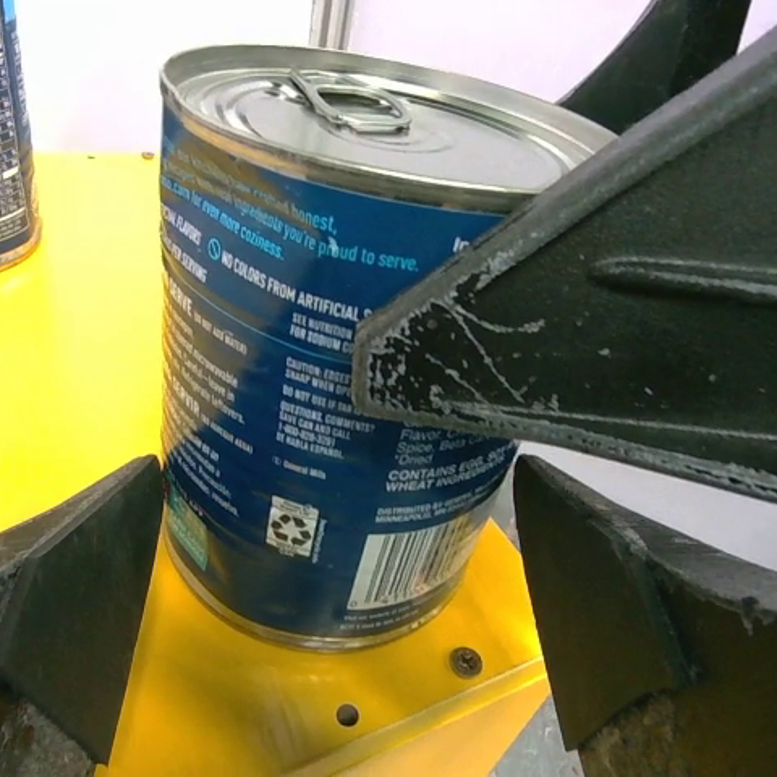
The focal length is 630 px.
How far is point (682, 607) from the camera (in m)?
0.072
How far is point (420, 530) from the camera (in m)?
0.121
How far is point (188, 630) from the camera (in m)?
0.146
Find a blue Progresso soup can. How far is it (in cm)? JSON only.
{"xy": [326, 174], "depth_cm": 8.1}
